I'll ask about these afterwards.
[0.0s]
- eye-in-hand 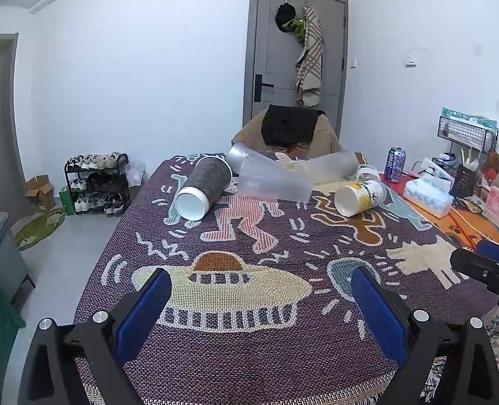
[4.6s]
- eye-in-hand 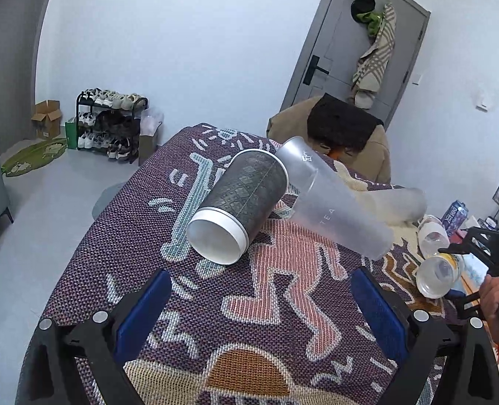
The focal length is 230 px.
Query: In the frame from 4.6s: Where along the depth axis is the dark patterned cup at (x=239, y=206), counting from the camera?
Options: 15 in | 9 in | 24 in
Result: 9 in
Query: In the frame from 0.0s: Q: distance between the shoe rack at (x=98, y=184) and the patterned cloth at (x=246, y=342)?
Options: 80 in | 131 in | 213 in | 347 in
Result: 80 in
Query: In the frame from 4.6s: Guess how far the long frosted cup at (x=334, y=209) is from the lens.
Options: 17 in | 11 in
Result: 11 in
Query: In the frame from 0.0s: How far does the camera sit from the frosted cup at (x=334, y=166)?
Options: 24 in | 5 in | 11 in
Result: 24 in
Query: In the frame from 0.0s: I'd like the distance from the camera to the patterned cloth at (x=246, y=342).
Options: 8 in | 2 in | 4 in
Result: 8 in
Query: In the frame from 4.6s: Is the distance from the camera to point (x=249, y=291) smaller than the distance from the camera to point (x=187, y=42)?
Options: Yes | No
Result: Yes
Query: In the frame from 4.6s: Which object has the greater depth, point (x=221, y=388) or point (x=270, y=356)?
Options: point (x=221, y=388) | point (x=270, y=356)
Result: point (x=270, y=356)
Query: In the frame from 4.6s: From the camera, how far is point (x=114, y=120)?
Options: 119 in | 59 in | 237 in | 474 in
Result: 59 in
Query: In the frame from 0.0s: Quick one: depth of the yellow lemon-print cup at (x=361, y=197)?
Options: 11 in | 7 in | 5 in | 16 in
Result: 16 in
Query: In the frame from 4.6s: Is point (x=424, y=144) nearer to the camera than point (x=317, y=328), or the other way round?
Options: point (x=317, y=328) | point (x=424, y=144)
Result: point (x=317, y=328)
